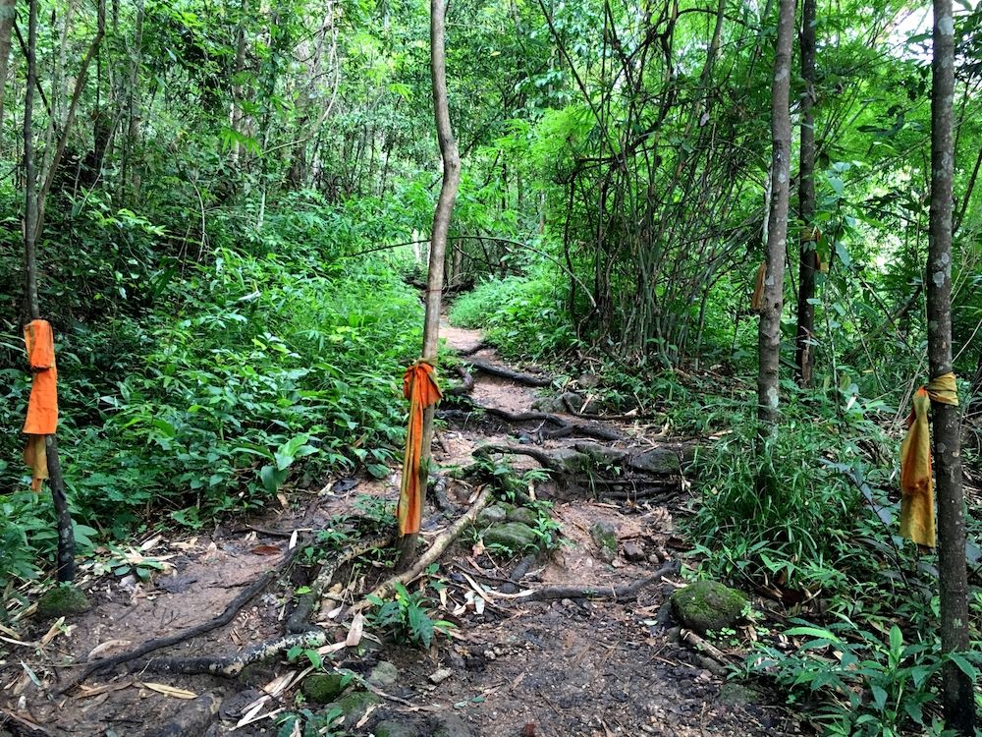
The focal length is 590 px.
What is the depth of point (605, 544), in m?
4.414
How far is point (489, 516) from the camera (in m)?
4.309
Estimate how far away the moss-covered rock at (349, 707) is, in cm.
258.8
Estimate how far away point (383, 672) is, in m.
2.834
